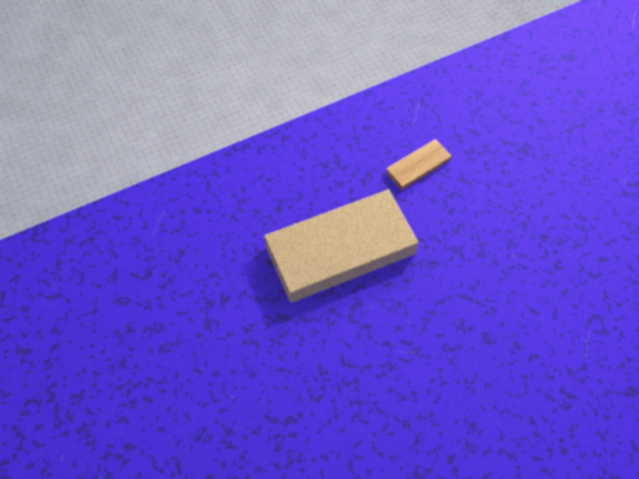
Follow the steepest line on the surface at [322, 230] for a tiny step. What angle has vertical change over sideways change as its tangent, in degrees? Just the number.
0

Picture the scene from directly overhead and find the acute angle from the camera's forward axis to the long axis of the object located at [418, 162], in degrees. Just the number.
55

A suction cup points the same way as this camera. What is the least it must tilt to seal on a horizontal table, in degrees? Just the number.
28

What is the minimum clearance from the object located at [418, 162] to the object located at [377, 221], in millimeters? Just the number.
21

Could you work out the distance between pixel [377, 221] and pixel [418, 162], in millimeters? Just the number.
93

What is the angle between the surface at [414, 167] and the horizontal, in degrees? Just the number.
1

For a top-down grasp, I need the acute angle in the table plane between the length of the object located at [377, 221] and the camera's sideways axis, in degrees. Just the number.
23

